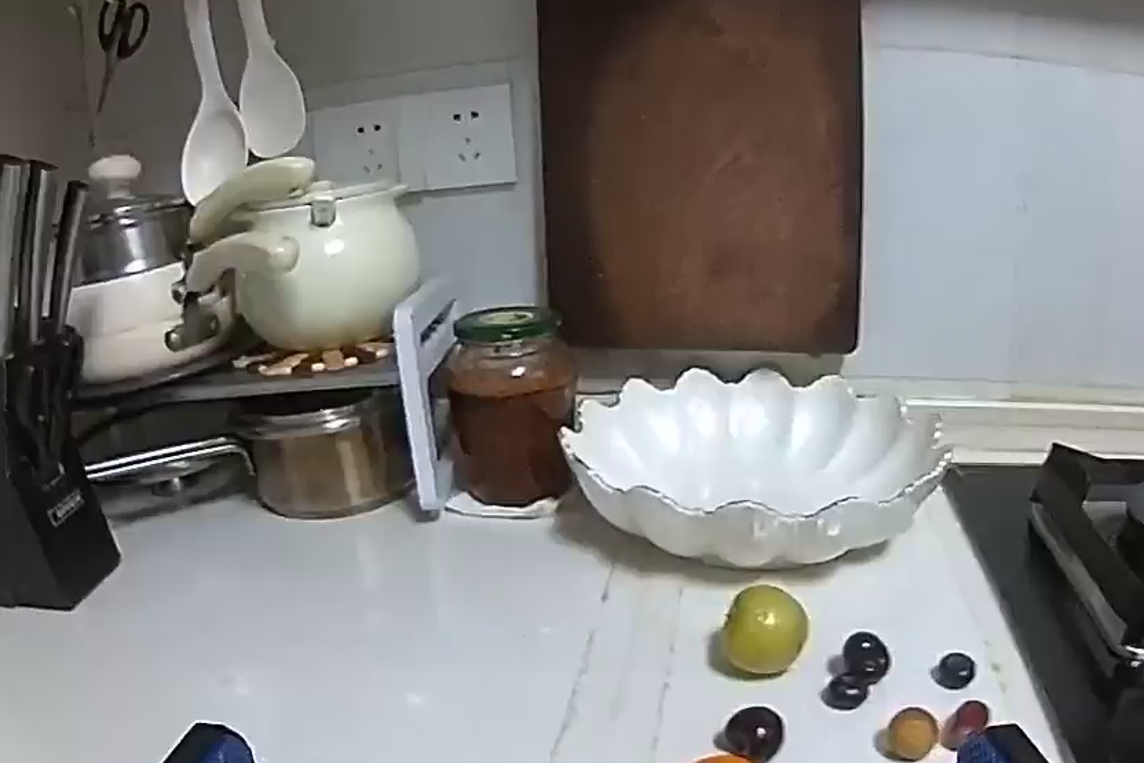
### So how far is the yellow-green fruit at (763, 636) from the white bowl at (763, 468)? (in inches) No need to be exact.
approximately 11 inches

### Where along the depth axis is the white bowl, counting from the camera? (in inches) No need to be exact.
approximately 28 inches

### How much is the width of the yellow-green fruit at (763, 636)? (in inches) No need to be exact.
approximately 2 inches

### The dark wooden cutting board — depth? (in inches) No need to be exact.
approximately 26 inches

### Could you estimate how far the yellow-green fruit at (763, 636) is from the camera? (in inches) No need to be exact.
approximately 17 inches

